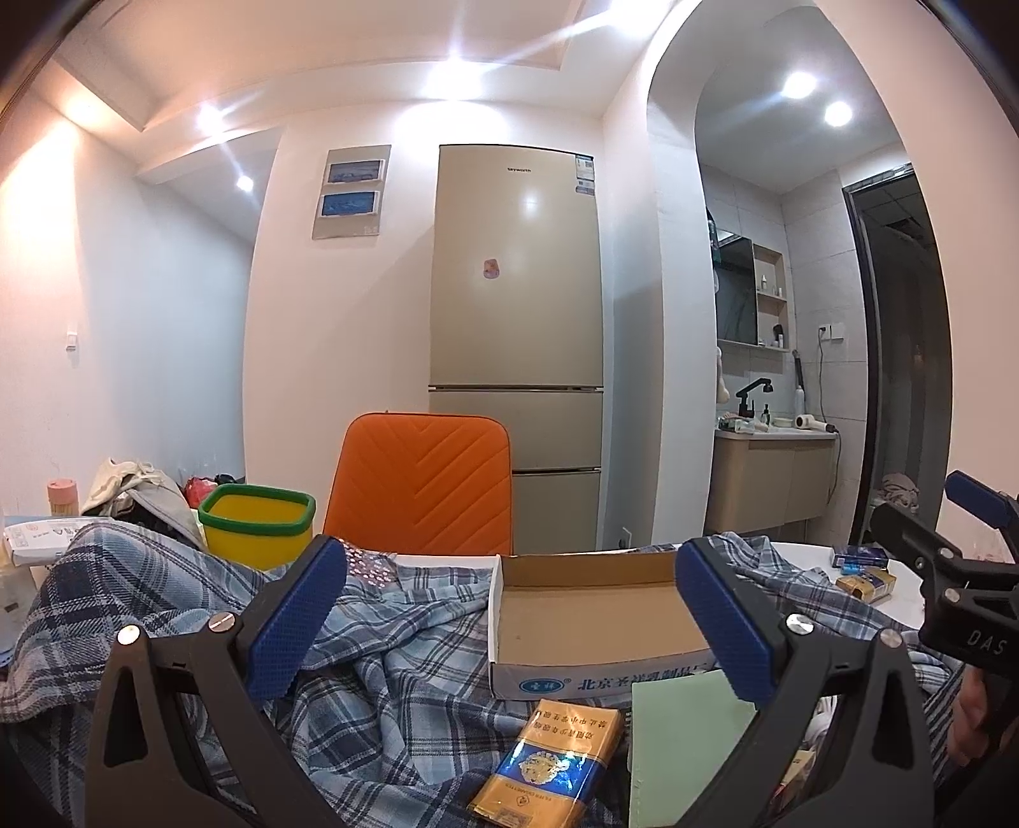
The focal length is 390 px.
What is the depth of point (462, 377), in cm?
109.6
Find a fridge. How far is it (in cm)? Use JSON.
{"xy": [518, 256], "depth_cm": 108.6}
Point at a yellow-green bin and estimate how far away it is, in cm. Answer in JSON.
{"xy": [260, 527], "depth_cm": 33.2}
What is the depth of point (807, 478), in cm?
137.6
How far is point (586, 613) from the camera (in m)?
0.36
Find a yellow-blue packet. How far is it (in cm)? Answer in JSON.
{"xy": [549, 737], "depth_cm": 16.3}
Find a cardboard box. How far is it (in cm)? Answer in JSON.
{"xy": [585, 625], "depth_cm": 33.6}
